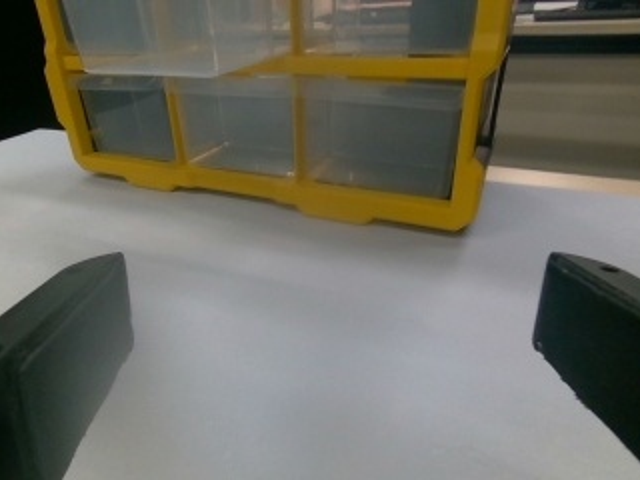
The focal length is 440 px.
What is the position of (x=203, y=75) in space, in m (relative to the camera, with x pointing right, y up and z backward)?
(-0.071, 0.100, -0.258)

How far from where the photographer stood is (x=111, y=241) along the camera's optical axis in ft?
1.05

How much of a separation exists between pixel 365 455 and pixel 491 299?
0.12 metres

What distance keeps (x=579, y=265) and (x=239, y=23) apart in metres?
0.25

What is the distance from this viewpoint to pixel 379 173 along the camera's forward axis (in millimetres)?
326

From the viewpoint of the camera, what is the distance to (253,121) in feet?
1.15

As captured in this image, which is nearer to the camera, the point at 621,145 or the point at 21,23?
the point at 21,23

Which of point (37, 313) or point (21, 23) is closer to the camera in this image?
point (37, 313)

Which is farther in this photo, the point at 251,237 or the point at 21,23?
the point at 21,23

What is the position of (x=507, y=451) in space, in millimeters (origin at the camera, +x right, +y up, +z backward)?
(72, -81, -171)

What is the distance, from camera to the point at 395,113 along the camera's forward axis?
301 millimetres

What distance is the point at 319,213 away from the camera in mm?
346

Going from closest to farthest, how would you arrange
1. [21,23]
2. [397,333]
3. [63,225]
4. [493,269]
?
[397,333]
[493,269]
[63,225]
[21,23]

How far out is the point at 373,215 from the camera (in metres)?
0.33

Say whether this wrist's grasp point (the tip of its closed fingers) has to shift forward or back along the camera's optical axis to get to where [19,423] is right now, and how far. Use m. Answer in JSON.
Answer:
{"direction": "back", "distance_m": 0.057}

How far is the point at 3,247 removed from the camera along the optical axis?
31.7 centimetres

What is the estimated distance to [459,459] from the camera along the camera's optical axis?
16.8 centimetres

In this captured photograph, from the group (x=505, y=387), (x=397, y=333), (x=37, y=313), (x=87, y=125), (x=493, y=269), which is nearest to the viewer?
(x=37, y=313)

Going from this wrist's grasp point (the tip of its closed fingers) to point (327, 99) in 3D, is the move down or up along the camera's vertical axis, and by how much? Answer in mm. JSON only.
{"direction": "up", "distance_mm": 107}

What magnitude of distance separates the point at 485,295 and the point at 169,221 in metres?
0.24

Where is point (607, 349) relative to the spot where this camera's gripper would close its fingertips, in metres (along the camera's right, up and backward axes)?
(0.048, -0.013, 0.034)

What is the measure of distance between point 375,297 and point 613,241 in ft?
0.58

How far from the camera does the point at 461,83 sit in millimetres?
276

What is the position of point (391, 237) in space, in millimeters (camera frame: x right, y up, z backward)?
(50, 2, -317)

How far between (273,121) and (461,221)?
0.16 meters

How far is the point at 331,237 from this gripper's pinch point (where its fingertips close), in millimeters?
206

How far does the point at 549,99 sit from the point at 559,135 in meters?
0.09
